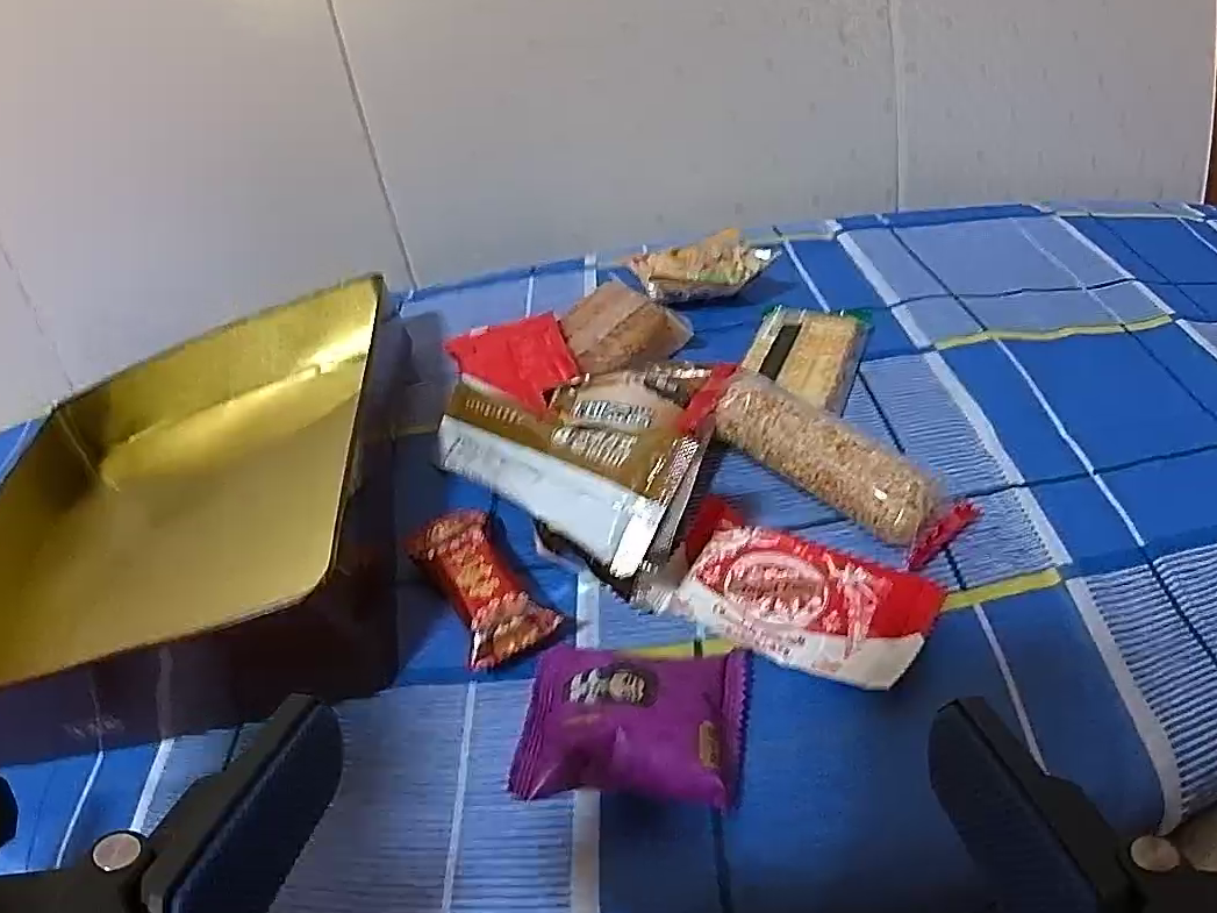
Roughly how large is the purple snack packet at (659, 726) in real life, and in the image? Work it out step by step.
Physical size ≈ 6.4 cm
Edges: (523, 720), (745, 731)
Size in pixels = √((745 − 523)² + (731 − 720)²) = 222 px
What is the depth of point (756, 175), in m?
0.494
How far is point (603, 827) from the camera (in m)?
0.186
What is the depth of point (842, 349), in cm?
31.7
